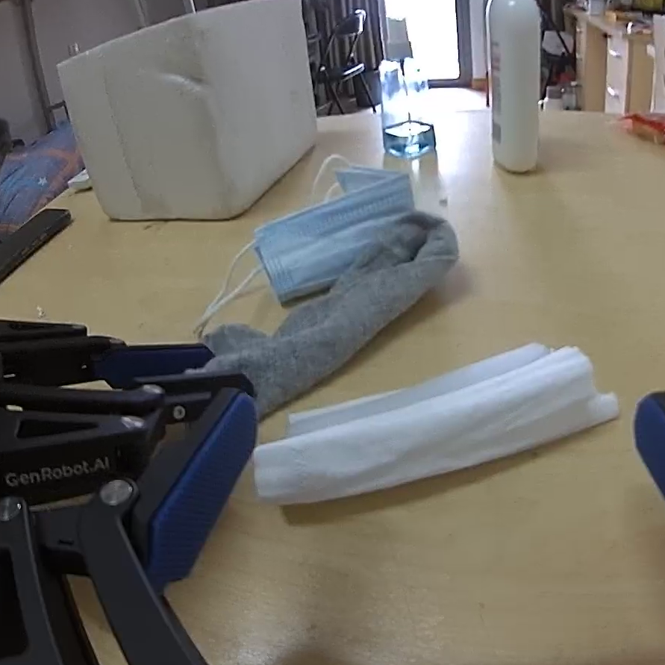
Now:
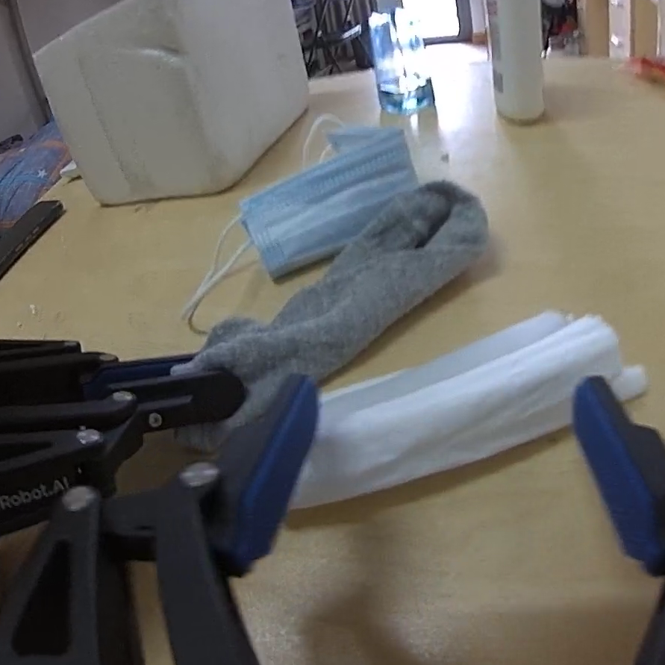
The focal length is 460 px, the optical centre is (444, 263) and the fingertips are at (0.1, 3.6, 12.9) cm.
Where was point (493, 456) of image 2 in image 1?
[478, 465]
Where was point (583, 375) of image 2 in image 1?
[563, 396]
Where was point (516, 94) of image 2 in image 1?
[513, 145]
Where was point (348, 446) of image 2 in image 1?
[350, 448]
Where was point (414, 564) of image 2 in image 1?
[403, 559]
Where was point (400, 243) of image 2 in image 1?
[383, 267]
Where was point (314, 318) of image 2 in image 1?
[310, 327]
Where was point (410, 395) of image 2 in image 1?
[409, 407]
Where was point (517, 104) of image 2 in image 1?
[513, 156]
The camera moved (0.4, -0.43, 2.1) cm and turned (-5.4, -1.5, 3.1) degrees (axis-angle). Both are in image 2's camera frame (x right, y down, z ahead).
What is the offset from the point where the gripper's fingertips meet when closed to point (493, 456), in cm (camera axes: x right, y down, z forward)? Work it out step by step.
In image 1: (478, 465)
Lens distortion: too large to triangulate
Depth ≈ 13.7 cm
Right of the camera ≈ 1.6 cm
Down from the camera ≈ 6.2 cm
Offset = (right, down, depth) − fingertips = (1.6, 6.2, 13.7) − (0.1, 3.6, 12.9) = (1.5, 2.6, 0.8) cm
Would the fingertips close on that exact spot? no
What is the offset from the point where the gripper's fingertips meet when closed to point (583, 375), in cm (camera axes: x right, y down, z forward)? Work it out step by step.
In image 1: (563, 396)
Lens distortion: small
Without the rotation = (563, 396) rotated by (5.4, 1.5, -3.1) degrees = (579, 344)
Parallax in y = 344 − 375 = -31 px
Pixels from centre = 344 − 263 = 81 px
Depth = (focal length × move down − pixels from centre × move ahead) ÷ parallax = (460 × (-0.43) − 81 × 2.1) ÷ (-31) = (-197.8 − 170.1) ÷ (-31) = -367.9 ÷ (-31) = 11.9 cm
Right of the camera ≈ 3.8 cm
Down from the camera ≈ 3.1 cm
Offset = (right, down, depth) − fingertips = (3.8, 3.1, 11.9) − (0.1, 3.6, 12.9) = (3.7, -0.5, -1.0) cm
Would the fingertips close on that exact spot? maybe
